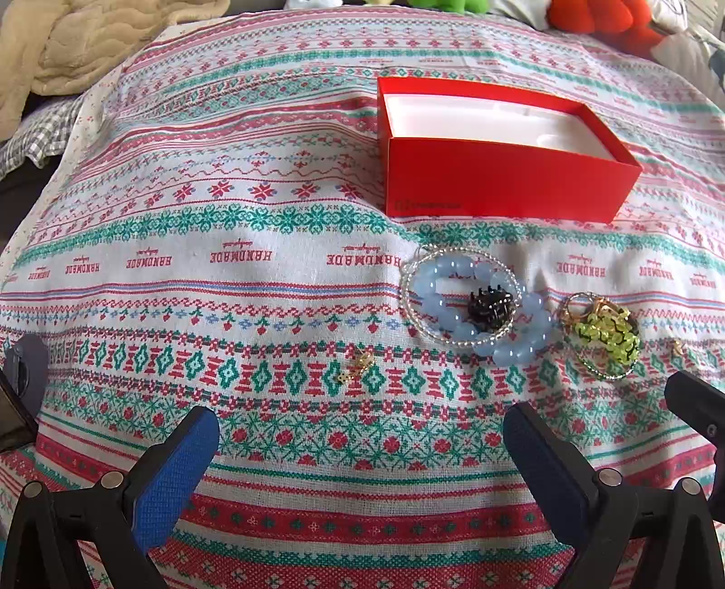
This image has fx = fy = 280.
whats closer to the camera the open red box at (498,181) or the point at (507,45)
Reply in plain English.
Going with the open red box at (498,181).
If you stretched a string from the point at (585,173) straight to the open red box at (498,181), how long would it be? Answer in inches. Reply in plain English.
The distance is about 2.3 in.
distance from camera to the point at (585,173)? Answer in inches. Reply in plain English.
It's roughly 6.1 in from the lens.
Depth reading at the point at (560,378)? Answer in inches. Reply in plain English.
It's 5.4 in away.
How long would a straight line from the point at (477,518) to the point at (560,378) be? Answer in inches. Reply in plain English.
That's roughly 3.0 in.
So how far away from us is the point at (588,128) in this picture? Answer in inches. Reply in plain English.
Roughly 7.6 in.
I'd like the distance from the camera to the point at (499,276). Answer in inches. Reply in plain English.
I'd say 6.6 in.
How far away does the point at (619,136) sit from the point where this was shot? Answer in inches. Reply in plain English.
About 9.6 in from the camera.
